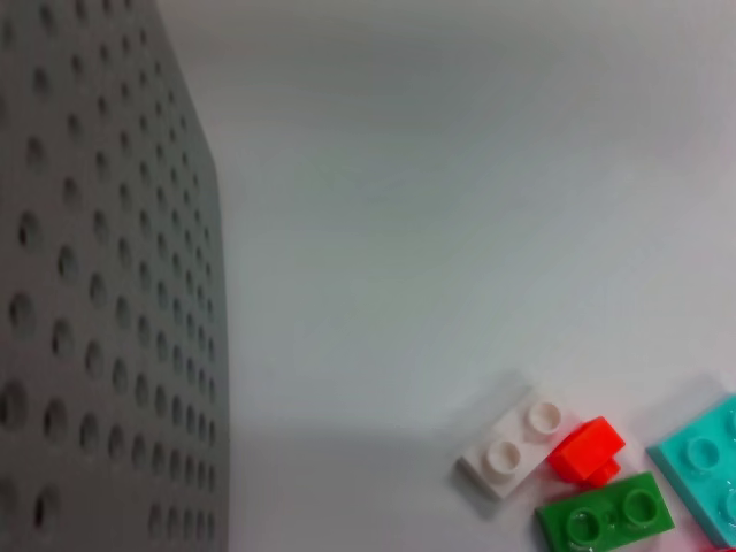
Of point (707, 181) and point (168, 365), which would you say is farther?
point (707, 181)

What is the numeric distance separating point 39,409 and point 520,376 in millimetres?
150

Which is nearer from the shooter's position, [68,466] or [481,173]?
[68,466]

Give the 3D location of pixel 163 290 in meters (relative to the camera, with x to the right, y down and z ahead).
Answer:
(-0.036, 0.002, 0.129)

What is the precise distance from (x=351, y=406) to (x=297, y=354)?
0.022 meters

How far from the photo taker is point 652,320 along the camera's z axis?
0.677 ft

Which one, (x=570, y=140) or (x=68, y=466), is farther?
(x=570, y=140)

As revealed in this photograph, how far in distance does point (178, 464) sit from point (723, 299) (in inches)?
6.40

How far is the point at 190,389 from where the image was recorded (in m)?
0.144

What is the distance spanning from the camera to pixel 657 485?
0.599ft

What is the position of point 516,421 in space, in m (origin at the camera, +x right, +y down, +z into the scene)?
(0.042, 0.038, 0.189)

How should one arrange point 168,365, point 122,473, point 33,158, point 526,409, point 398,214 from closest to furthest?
point 33,158
point 122,473
point 168,365
point 526,409
point 398,214

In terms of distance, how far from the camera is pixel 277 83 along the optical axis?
23.6 centimetres

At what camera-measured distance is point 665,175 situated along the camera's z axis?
0.222 m

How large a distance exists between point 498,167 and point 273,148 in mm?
73

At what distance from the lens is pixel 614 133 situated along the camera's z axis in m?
0.227

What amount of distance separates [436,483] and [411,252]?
0.068 metres

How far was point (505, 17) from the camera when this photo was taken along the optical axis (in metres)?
0.243

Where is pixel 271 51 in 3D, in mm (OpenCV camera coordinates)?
(-30, -78, 240)

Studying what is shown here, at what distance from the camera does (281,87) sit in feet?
0.772

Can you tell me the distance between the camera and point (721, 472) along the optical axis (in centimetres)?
18.4

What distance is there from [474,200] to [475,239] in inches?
0.53

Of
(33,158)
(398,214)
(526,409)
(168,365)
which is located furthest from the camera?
(398,214)
